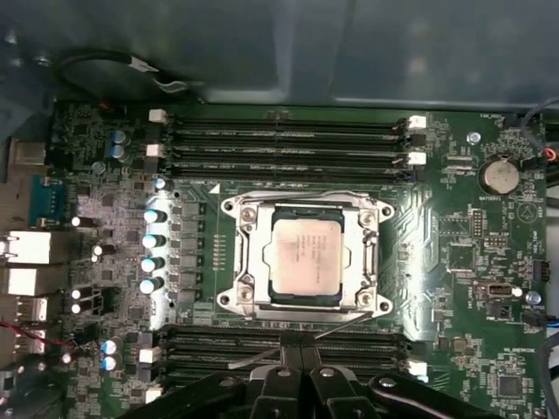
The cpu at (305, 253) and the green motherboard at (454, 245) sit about 3.5 inches from each other.
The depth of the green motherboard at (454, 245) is 8.1 inches.
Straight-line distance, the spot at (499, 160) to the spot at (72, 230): 10.1 inches.
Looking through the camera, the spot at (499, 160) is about 7.9 inches away.
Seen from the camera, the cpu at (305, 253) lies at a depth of 7.8 inches.
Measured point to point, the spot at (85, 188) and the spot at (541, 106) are 10.3 inches apart.
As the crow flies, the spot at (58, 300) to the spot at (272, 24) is 7.6 inches.
